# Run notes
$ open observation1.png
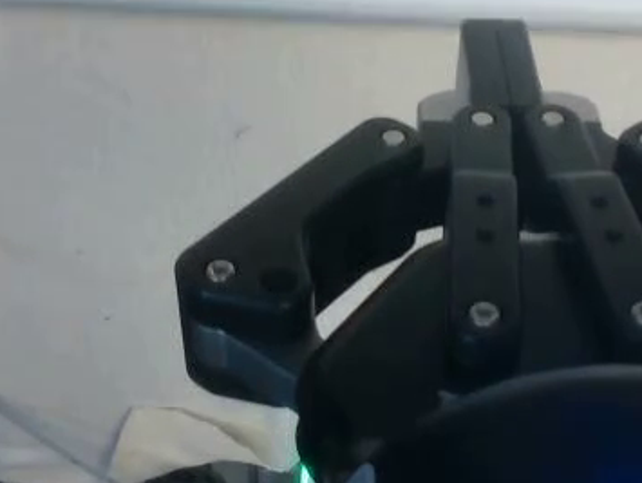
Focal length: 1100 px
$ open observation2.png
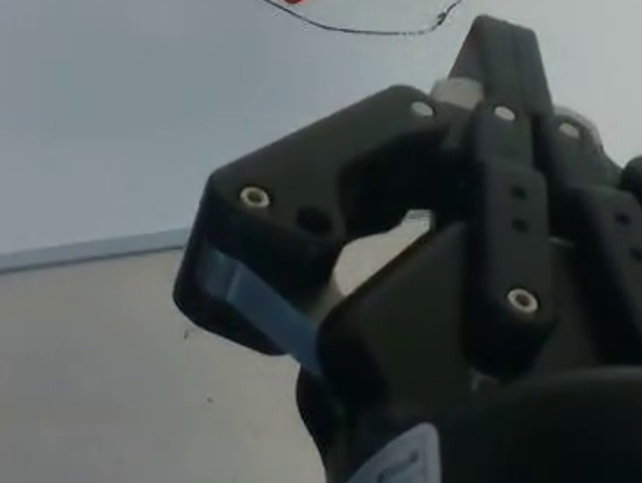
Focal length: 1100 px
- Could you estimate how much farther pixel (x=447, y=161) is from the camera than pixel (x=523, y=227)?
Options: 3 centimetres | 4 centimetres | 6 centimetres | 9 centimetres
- 3 centimetres
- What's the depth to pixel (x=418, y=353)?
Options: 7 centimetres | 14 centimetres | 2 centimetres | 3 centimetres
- 14 centimetres
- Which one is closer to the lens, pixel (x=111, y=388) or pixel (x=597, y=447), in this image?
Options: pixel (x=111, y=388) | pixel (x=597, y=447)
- pixel (x=597, y=447)
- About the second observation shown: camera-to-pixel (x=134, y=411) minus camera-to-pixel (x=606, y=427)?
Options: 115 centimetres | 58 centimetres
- 58 centimetres
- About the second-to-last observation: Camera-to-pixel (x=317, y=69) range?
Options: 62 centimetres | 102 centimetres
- 62 centimetres
